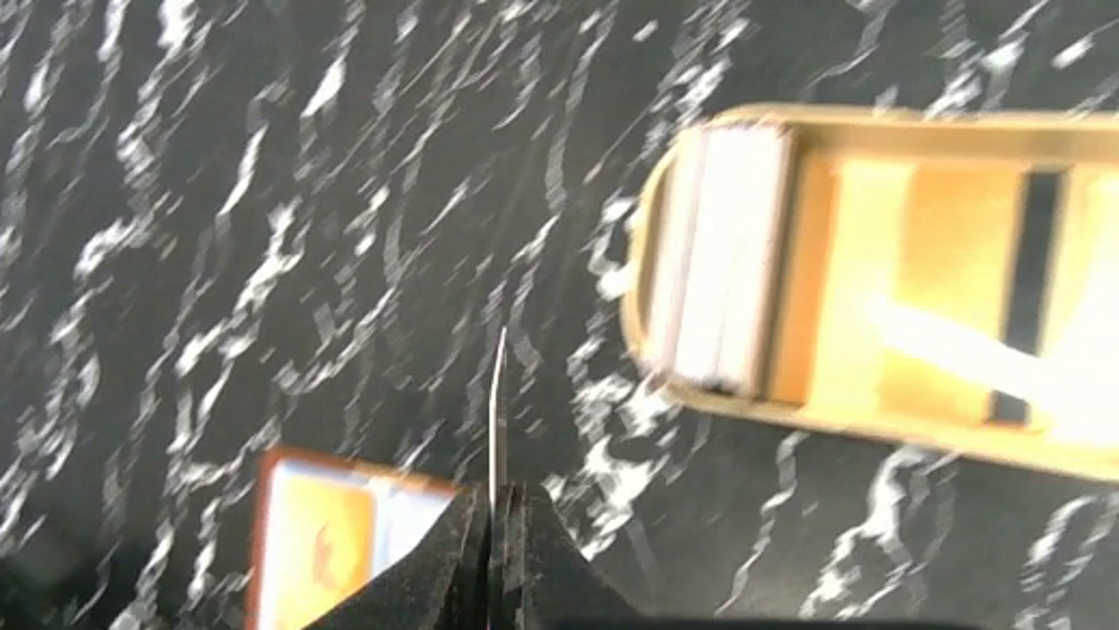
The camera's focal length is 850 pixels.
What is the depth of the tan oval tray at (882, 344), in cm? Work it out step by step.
Actual span ≈ 10.5 cm
Edges: (947, 447), (956, 120)
Span in pixels = √((956 - 947)² + (447 - 120)²) = 327 px
Depth = focal length × actual span / span in pixels = 850 × 10.5 / 327 = 27.3 cm
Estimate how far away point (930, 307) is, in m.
0.29
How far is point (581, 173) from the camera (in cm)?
36.1
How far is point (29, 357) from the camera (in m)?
0.53
